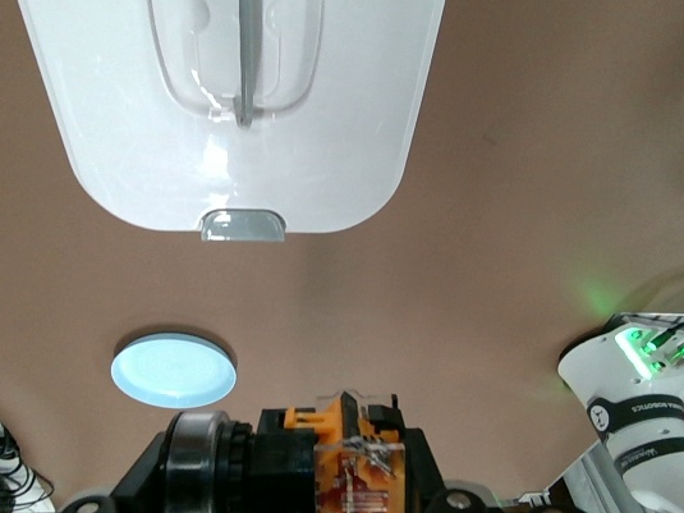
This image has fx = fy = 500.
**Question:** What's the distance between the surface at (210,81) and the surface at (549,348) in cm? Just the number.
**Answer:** 71.2

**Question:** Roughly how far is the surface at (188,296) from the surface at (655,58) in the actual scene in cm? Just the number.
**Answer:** 58.2

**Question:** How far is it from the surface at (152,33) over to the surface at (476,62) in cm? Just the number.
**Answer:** 30.8

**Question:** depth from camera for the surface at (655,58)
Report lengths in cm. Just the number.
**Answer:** 49.3

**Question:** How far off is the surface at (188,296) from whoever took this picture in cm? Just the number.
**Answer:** 64.5

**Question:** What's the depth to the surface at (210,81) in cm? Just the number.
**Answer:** 30.3

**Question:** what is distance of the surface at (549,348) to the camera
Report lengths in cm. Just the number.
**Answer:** 81.7

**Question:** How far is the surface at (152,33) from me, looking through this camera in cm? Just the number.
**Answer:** 28.1

